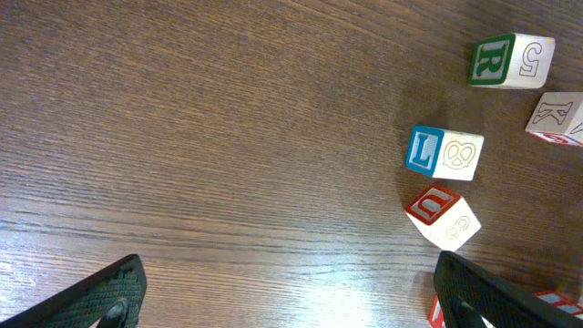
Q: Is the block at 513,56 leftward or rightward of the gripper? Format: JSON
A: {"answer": "right"}
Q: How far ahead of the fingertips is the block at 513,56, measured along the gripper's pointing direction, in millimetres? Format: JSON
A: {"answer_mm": 116}
